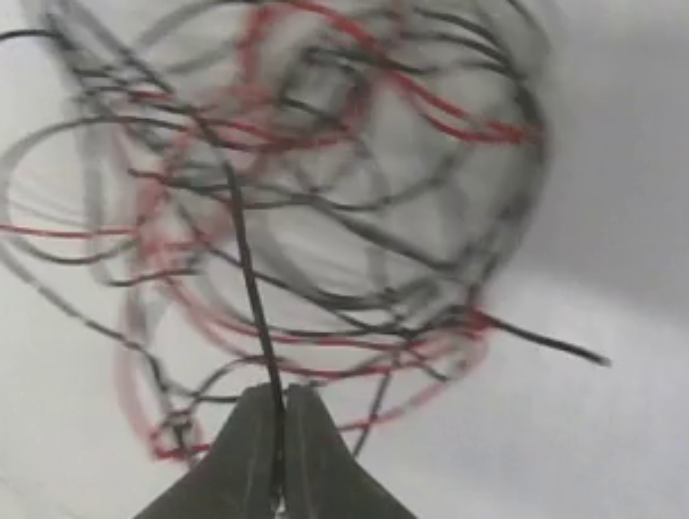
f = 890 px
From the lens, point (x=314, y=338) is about 0.223 m away.
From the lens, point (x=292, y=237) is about 0.218 m away.
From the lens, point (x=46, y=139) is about 0.235 m away.
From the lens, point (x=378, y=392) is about 0.221 m away.
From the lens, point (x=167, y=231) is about 0.230 m away.
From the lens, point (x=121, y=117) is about 0.225 m away.
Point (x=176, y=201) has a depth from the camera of 0.227 m.
